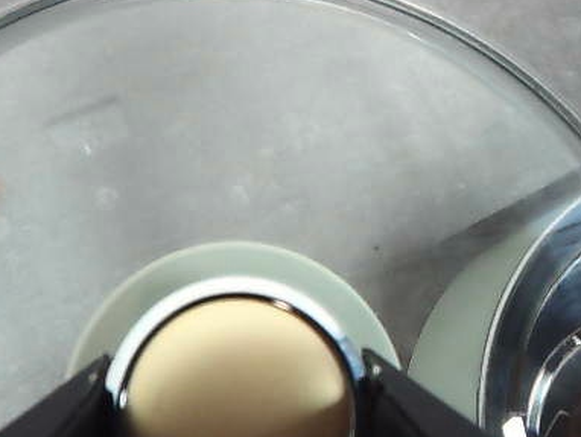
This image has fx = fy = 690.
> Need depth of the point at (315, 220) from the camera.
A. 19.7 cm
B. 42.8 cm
B
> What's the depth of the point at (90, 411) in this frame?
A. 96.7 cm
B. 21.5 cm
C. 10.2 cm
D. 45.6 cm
C
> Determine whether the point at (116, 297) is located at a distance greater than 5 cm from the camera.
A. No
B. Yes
B
